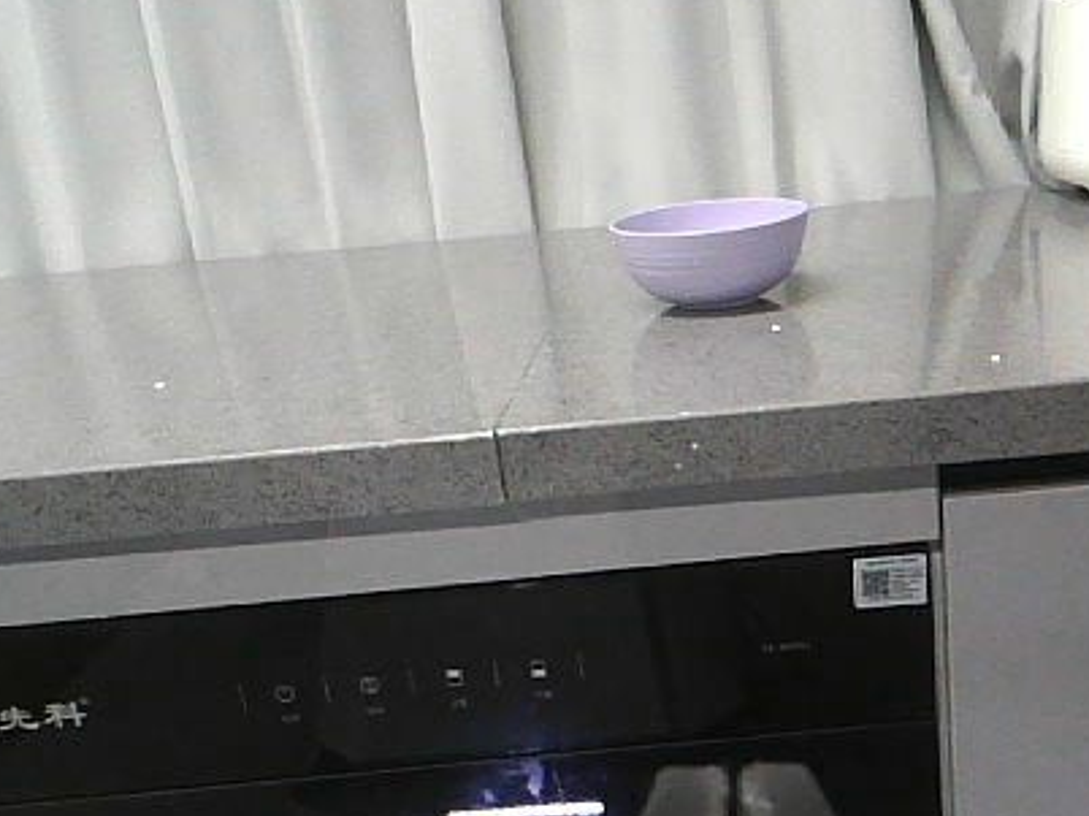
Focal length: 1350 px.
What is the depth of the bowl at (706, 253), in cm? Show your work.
Physical span ≈ 11.4 cm
Endpoints: (621, 253), (797, 253)
Span in pixels = 797 - 621 = 176 px
Depth = focal length * physical span / span in pixels = 1350 * 11.4 / 176 = 87.4 cm
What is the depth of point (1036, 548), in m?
0.725
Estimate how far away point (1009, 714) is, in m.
0.764
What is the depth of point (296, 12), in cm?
120.3
